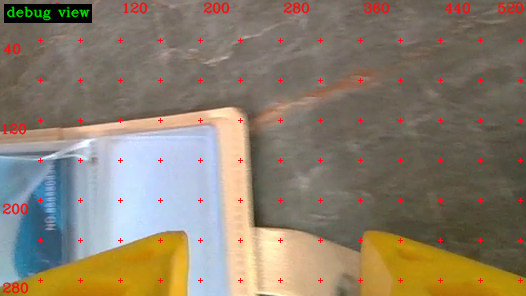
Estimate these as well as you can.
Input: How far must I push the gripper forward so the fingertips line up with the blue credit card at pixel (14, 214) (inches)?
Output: about 2.8 in
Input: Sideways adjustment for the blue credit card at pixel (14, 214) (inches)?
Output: 4.2 in left
